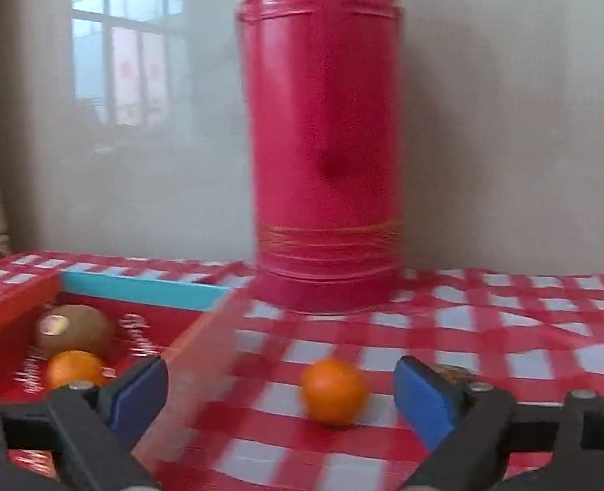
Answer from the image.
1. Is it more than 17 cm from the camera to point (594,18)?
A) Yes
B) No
A)
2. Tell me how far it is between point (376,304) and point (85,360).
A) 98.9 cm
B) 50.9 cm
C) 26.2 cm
C)
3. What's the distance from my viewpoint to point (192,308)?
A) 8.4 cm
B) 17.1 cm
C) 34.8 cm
C)
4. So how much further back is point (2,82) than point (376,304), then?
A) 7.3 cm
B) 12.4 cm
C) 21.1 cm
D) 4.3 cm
C)
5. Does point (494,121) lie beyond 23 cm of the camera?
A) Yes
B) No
A)
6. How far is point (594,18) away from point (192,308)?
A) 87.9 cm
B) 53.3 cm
B)
